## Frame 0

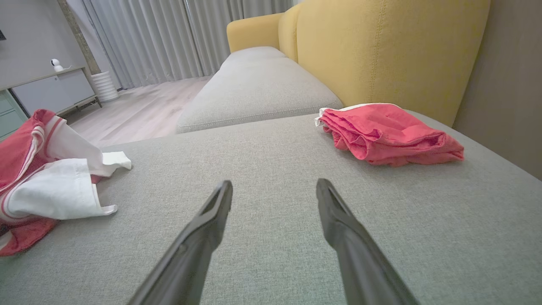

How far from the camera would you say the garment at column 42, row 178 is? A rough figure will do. Roughly 234 millimetres
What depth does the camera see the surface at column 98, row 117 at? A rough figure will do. Roughly 2229 millimetres
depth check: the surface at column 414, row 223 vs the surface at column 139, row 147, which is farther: The surface at column 139, row 147
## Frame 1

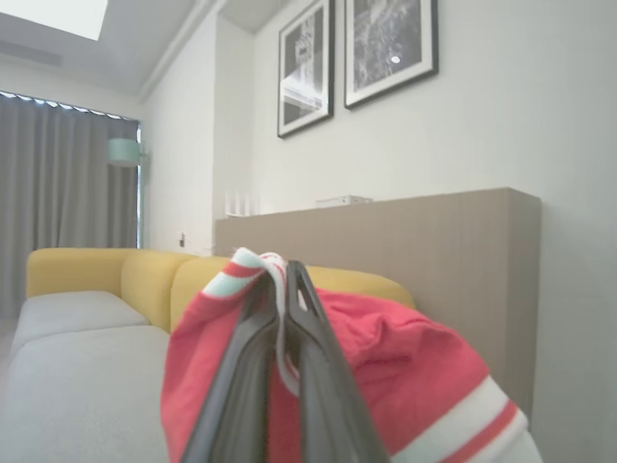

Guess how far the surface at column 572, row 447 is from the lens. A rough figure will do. Roughly 801 millimetres
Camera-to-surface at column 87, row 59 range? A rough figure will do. Roughly 2758 millimetres
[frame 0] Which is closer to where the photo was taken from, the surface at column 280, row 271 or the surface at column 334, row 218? The surface at column 334, row 218
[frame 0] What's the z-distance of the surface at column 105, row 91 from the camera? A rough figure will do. Roughly 2764 millimetres
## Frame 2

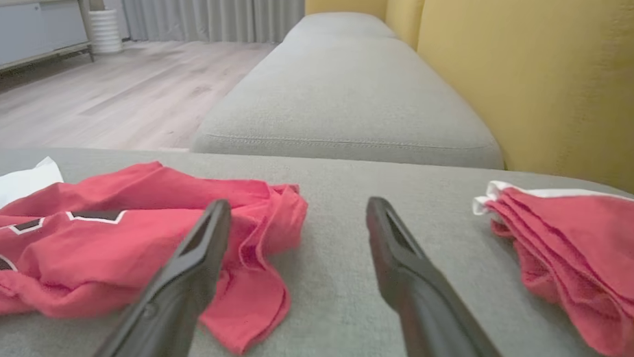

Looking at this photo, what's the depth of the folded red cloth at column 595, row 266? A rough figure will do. Roughly 198 millimetres
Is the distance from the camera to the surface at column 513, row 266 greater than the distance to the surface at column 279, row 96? No
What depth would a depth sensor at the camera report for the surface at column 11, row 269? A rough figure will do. Roughly 208 millimetres
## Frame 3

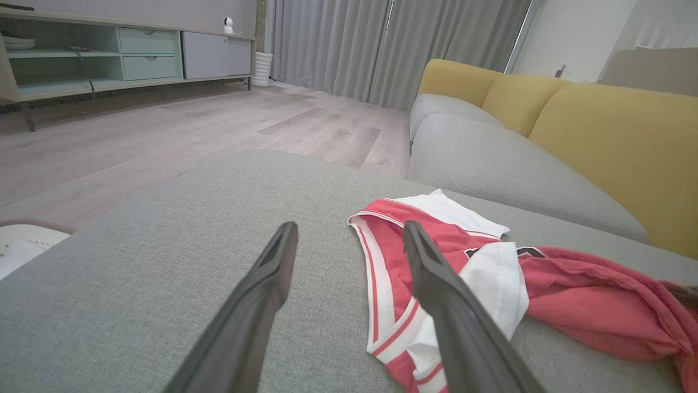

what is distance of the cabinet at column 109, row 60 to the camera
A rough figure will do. Roughly 1445 millimetres
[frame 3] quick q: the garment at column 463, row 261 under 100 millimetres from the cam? No
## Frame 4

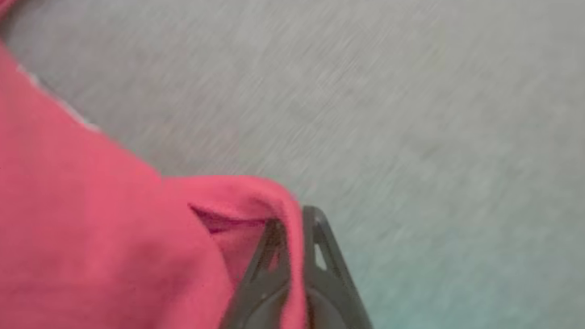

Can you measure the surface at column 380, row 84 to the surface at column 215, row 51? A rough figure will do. Roughly 74 millimetres
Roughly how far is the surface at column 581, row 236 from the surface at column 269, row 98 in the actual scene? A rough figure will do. Roughly 133 millimetres
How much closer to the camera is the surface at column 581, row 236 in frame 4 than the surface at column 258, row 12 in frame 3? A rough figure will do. 2726 millimetres
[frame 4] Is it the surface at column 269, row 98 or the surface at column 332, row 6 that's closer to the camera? The surface at column 269, row 98
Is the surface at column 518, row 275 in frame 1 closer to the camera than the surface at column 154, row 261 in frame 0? No
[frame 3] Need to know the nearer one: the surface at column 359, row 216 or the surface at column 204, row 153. The surface at column 359, row 216
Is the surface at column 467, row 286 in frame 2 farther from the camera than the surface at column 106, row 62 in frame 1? No
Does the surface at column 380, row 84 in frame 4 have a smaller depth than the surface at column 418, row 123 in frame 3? Yes
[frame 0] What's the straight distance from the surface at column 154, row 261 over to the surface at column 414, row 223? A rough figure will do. Roughly 257 millimetres
